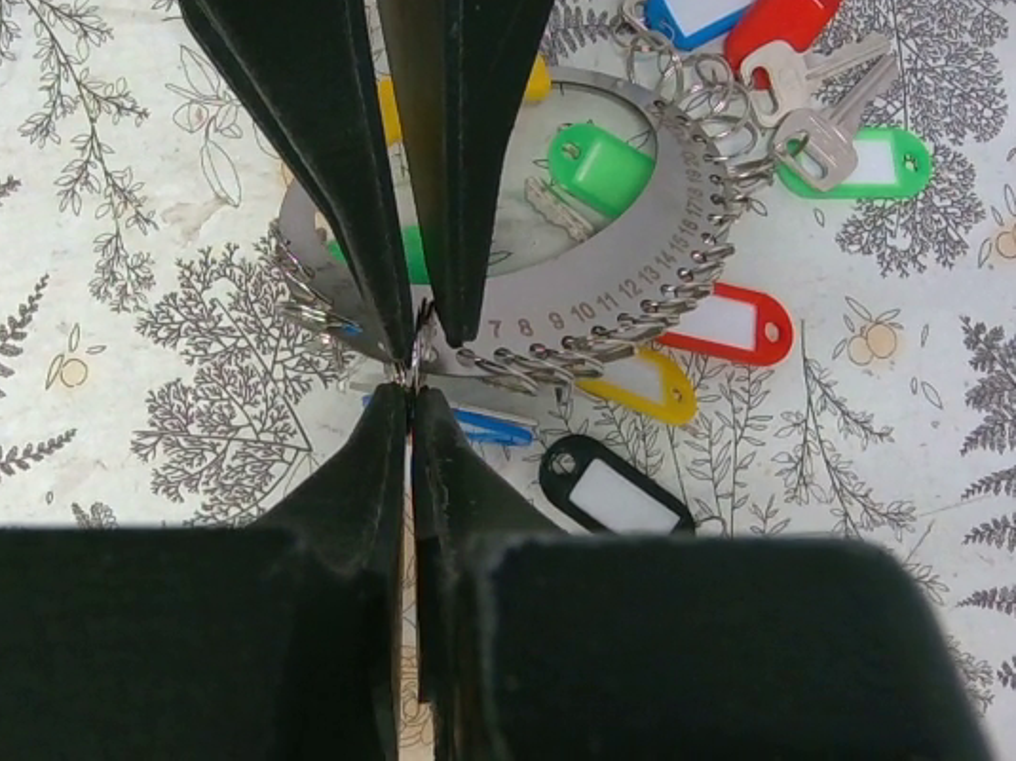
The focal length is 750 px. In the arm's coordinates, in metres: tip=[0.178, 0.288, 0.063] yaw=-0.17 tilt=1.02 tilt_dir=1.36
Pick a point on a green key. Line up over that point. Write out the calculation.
Green key: at (595, 164)
Spot straight below the gripper: (399, 410)
Offset right in the image ≈ 0.055 m
Offset up in the image ≈ 0.069 m
Image right, in the arm's axes = (cos(yaw), sin(yaw)) = (cos(-0.17), sin(-0.17)) = (0.986, -0.169)
Image up, in the arm's axes = (-sin(yaw), cos(yaw)) = (0.169, 0.986)
Move = offset right × image right + offset up × image up = 0.055 × (0.986, -0.169) + 0.069 × (0.169, 0.986) = (0.066, 0.059) m
Target = tip + move = (0.178, 0.288) + (0.066, 0.059) = (0.244, 0.347) m
Length of the move = √(0.066² + 0.059²) = 0.089 m
Lined up to begin with (within 0.02 m)? 0.089 ≥ 0.02, so no
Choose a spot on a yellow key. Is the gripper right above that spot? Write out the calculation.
Yellow key: at (646, 382)
Spot straight below the gripper: (399, 410)
Offset right in the image ≈ 0.069 m
Offset up in the image ≈ 0.008 m
Image right, in the arm's axes = (cos(yaw), sin(yaw)) = (cos(-0.17), sin(-0.17)) = (0.986, -0.169)
Image up, in the arm's axes = (-sin(yaw), cos(yaw)) = (0.169, 0.986)
Move = offset right × image right + offset up × image up = 0.069 × (0.986, -0.169) + 0.008 × (0.169, 0.986) = (0.069, -0.004) m
Target = tip + move = (0.178, 0.288) + (0.069, -0.004) = (0.247, 0.284) m
Length of the move = √(0.069² + (-0.004)²) = 0.069 m
Lined up (within 0.02 m)? 0.069 ≥ 0.02, so no
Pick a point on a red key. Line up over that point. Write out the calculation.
Red key: at (798, 2)
Spot straight below the gripper: (399, 410)
Offset right in the image ≈ 0.117 m
Offset up in the image ≈ 0.121 m
Image right, in the arm's axes = (cos(yaw), sin(yaw)) = (cos(-0.17), sin(-0.17)) = (0.986, -0.169)
Image up, in the arm's axes = (-sin(yaw), cos(yaw)) = (0.169, 0.986)
Move = offset right × image right + offset up × image up = 0.117 × (0.986, -0.169) + 0.121 × (0.169, 0.986) = (0.136, 0.100) m
Target = tip + move = (0.178, 0.288) + (0.136, 0.100) = (0.314, 0.388) m
Length of the move = √(0.136² + 0.100²) = 0.169 m
Lined up to begin with (within 0.02 m)? 0.169 ≥ 0.02, so no
